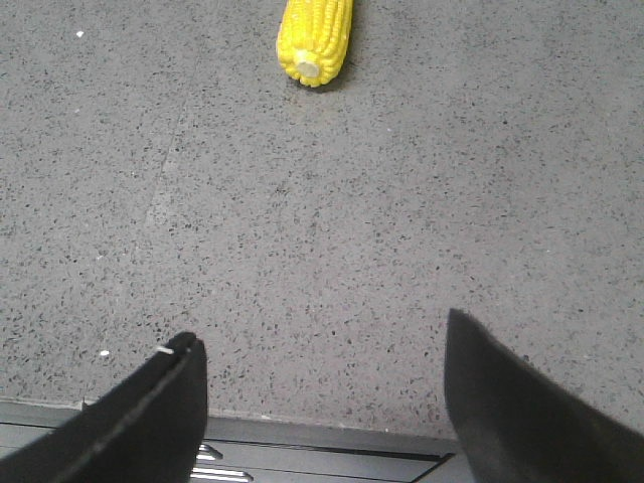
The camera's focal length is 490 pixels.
### how much do we translate the arm in the plane normal to the approach direction to target the corn
Left by 10 mm, up by 70 mm.

### How far should I advance the hand so its fingertips are level with the corn?
About 275 mm.

